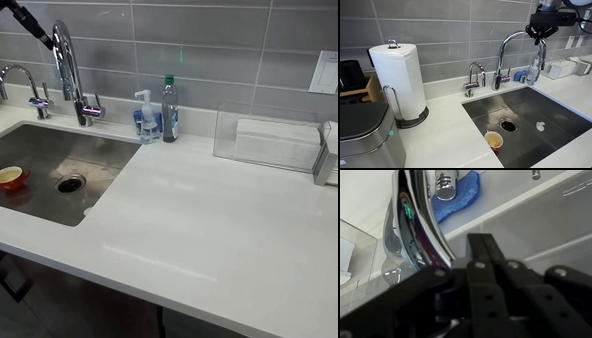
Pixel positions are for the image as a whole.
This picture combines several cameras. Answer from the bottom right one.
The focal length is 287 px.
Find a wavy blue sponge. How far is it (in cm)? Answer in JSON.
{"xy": [462, 193], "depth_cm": 52.1}
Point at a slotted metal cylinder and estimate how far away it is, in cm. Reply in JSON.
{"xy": [446, 182], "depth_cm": 51.9}
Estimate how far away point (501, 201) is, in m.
0.467
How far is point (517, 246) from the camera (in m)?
0.419
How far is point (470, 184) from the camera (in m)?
0.525
